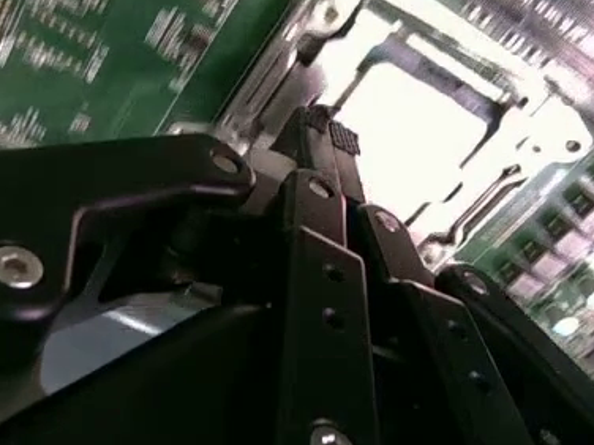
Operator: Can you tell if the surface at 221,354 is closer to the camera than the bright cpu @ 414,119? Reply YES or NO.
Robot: YES
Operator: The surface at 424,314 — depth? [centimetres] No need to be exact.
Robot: 10 cm
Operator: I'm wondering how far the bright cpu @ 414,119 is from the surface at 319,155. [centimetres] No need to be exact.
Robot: 4 cm
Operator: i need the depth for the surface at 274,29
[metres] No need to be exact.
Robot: 0.15 m
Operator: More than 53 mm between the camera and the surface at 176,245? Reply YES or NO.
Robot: YES
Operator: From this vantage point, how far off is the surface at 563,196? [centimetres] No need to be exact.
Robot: 19 cm
